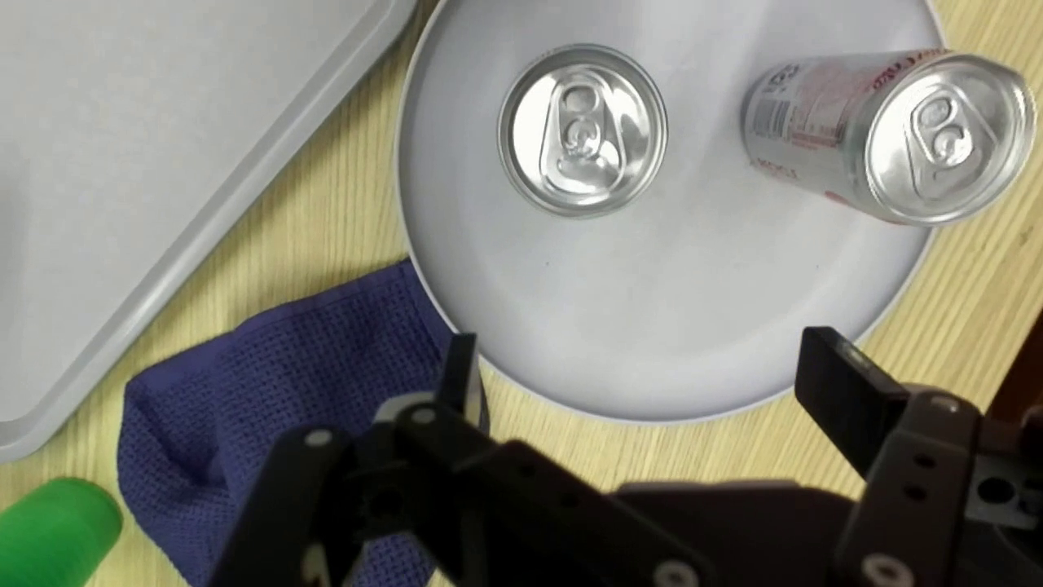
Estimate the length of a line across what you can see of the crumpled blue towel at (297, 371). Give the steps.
Actual size ≈ 20.6 cm
Edge pixels: (133, 513), (414, 270)
Apparent size = √((414 − 133)² + (513 − 270)²) = 371 px
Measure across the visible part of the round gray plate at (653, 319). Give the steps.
Actual size ≈ 22.7 cm
Edge pixels: (402, 211), (851, 211)
Apparent size = 851 − 402 = 449 px
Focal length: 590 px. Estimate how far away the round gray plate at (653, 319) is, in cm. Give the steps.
Depth = focal length × actual size ÷ apparent size = 590 × 22.7 ÷ 449 = 29.8 cm
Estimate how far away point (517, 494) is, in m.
0.084
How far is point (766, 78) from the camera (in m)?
0.273
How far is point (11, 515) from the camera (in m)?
0.334
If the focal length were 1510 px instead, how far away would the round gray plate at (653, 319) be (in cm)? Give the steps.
Depth = focal length × actual size ÷ apparent size = 1510 × 22.7 ÷ 449 = 76.3 cm
